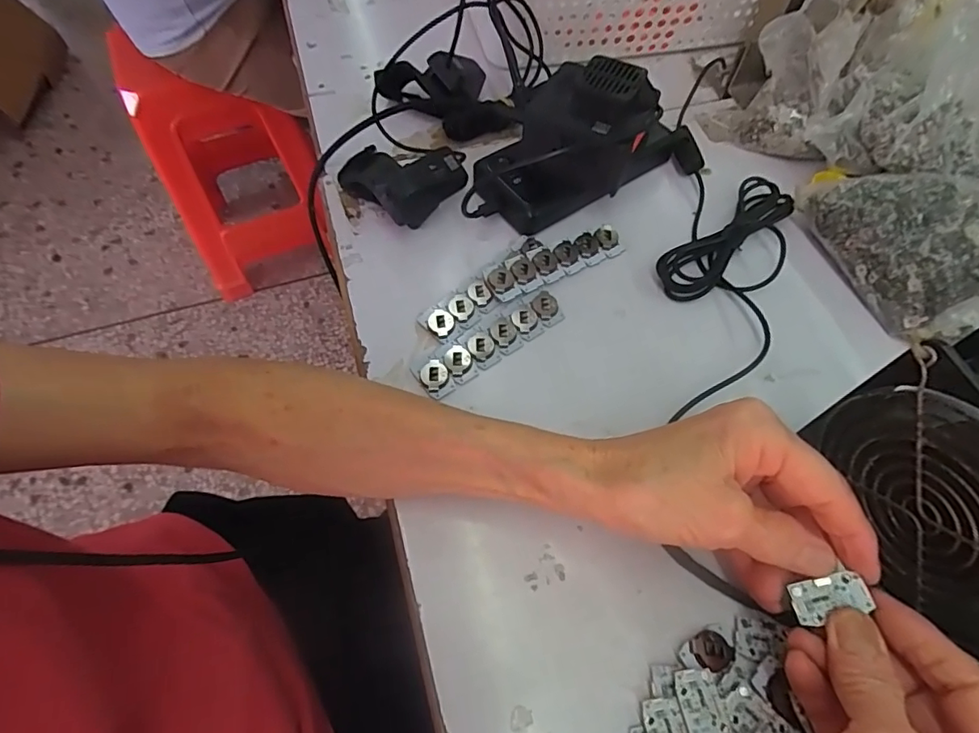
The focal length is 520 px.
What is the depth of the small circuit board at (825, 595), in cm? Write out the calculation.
Opposite edges: (791, 609), (868, 589)
Real size: about 3.4 cm
Size in the image = sqrt((868 - 791)^2 + (609 - 589)^2) = 80 px
Distance = focal length * real size / size in the image = 520 * 3.4 / 80 = 22.1 cm
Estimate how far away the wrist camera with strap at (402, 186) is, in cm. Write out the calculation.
Opposite edges: (337, 179), (466, 183)
Real size: about 9.6 cm
Size in the image = sqrt((466 - 337)^2 + (183 - 179)^2) = 129 px
Distance = focal length * real size / size in the image = 520 * 9.6 / 129 = 38.7 cm
